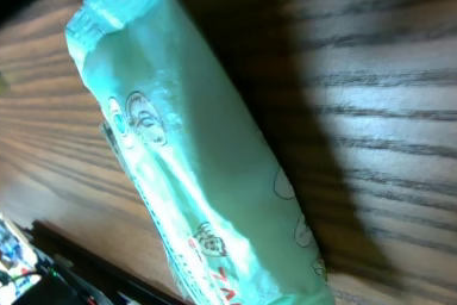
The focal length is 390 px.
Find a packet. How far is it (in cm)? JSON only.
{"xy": [204, 207], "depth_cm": 10.1}
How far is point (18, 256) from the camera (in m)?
1.869
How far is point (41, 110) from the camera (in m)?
0.222
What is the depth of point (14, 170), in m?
0.383
